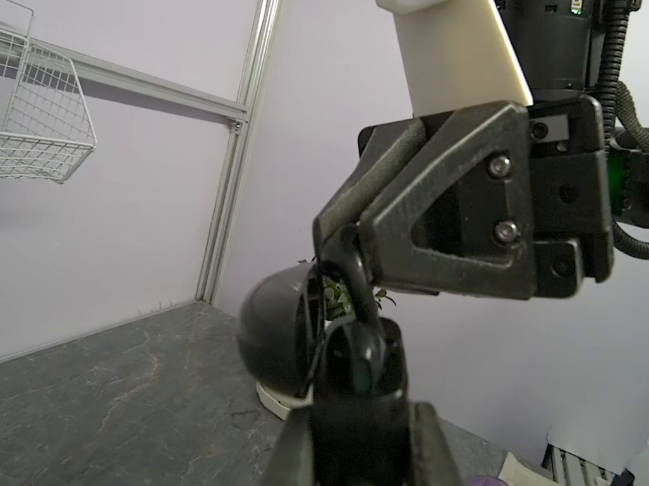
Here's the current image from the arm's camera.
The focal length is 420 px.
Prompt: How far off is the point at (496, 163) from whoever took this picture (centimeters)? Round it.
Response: 14

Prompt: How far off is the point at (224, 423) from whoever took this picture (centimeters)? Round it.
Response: 60

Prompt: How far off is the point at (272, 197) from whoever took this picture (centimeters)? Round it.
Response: 92

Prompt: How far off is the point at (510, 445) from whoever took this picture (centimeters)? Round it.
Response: 77

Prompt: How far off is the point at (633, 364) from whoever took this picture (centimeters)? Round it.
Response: 68

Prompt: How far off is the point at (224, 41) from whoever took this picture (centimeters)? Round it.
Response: 80

